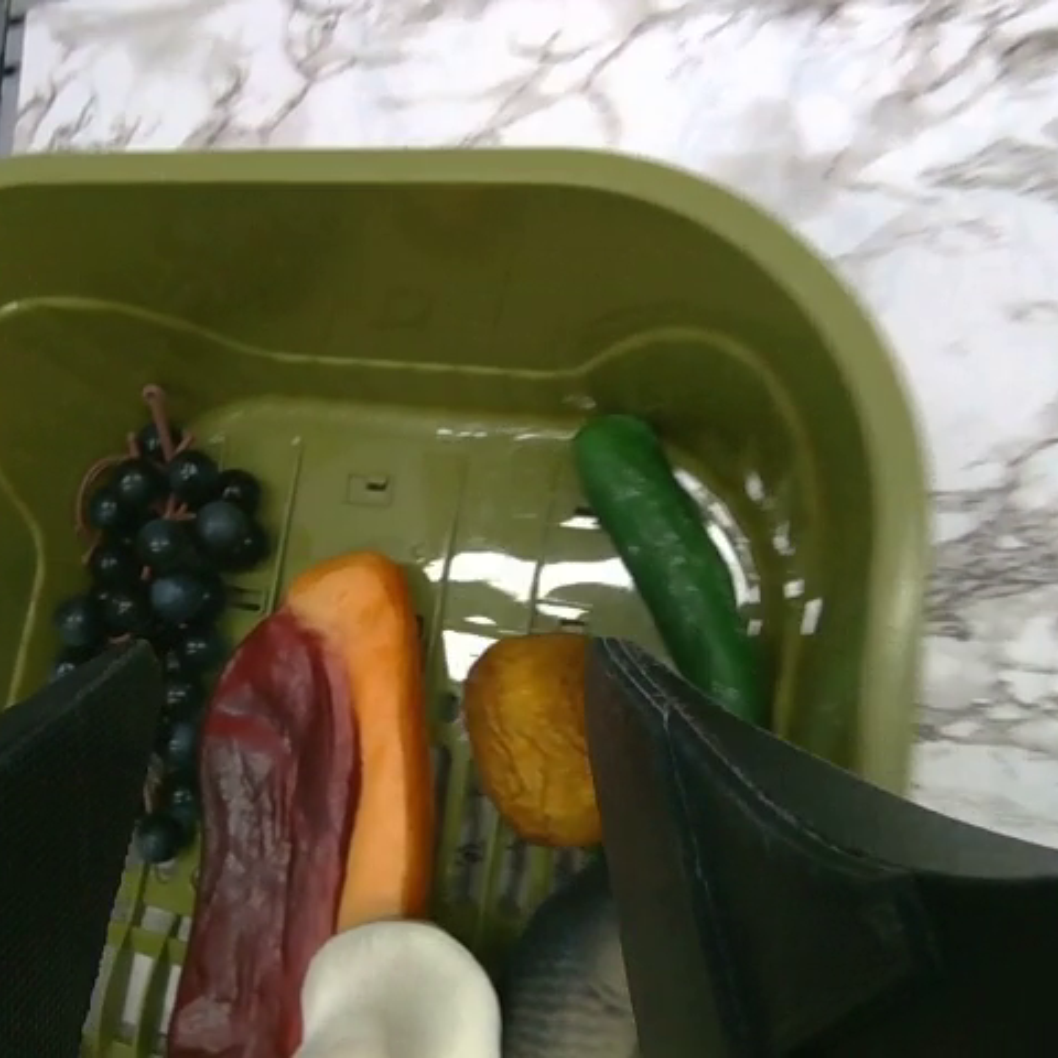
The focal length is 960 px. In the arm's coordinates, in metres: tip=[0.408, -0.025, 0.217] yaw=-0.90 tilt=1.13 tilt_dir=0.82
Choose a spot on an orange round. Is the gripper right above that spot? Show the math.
Orange round: pixel (534, 739)
Spot straight below the gripper: (533, 704)
Error right in the image: about 0.000 m
Error up in the image: about -0.010 m
Image right, in the arm's axes = (cos(yaw), sin(yaw)) = (cos(-0.90), sin(-0.90)) = (0.622, -0.783)
Image up, in the arm's axes = (-sin(yaw), cos(yaw)) = (0.783, 0.622)
Move = error right * image right + error up * image up = 0.000 * (0.622, -0.783) + (-0.010) * (0.783, 0.622) = (-0.008, -0.006) m
New position = tip + move = (0.408, -0.025) + (-0.008, -0.006) = (0.400, -0.031) m
Length of the move = sqrt((-0.008)^2 + (-0.006)^2) = 0.010 m
Lined up (within 0.02 m)? 0.010 < 0.02, so yes
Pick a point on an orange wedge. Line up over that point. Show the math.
Orange wedge: pixel (382, 686)
Spot straight below the gripper: (533, 704)
Error right in the image: about -0.051 m
Error up in the image: about 0.008 m
Image right, in the arm's axes = (cos(yaw), sin(yaw)) = (cos(-0.90), sin(-0.90)) = (0.622, -0.783)
Image up, in the arm's axes = (-sin(yaw), cos(yaw)) = (0.783, 0.622)
Move = error right * image right + error up * image up = -0.051 * (0.622, -0.783) + 0.008 * (0.783, 0.622) = (-0.025, 0.045) m
New position = tip + move = (0.408, -0.025) + (-0.025, 0.045) = (0.383, 0.020) m
Length of the move = sqrt((-0.025)^2 + 0.045^2) = 0.051 m
Lined up before the move (within 0.02 m)? 0.051 >= 0.02, so no
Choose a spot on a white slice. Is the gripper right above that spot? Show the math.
White slice: pixel (400, 997)
Spot straight below the gripper: (533, 704)
Error right in the image: about -0.040 m
Error up in the image: about -0.081 m
Image right, in the arm's axes = (cos(yaw), sin(yaw)) = (cos(-0.90), sin(-0.90)) = (0.622, -0.783)
Image up, in the arm's axes = (-sin(yaw), cos(yaw)) = (0.783, 0.622)
Move = error right * image right + error up * image up = -0.040 * (0.622, -0.783) + (-0.081) * (0.783, 0.622) = (-0.088, -0.019) m
New position = tip + move = (0.408, -0.025) + (-0.088, -0.019) = (0.320, -0.044) m
Length of the move = sqrt((-0.088)^2 + (-0.019)^2) = 0.090 m
Lined up (within 0.02 m)? 0.090 >= 0.02, so no
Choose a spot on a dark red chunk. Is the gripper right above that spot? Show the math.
Dark red chunk: pixel (267, 838)
Spot straight below the gripper: (533, 704)
Error right in the image: about -0.092 m
Error up in the image: about -0.040 m
Image right, in the arm's axes = (cos(yaw), sin(yaw)) = (cos(-0.90), sin(-0.90)) = (0.622, -0.783)
Image up, in the arm's axes = (-sin(yaw), cos(yaw)) = (0.783, 0.622)
Move = error right * image right + error up * image up = -0.092 * (0.622, -0.783) + (-0.040) * (0.783, 0.622) = (-0.089, 0.047) m
New position = tip + move = (0.408, -0.025) + (-0.089, 0.047) = (0.319, 0.022) m
Length of the move = sqrt((-0.089)^2 + 0.047^2) = 0.101 m
Lined up (within 0.02 m)? 0.101 >= 0.02, so no
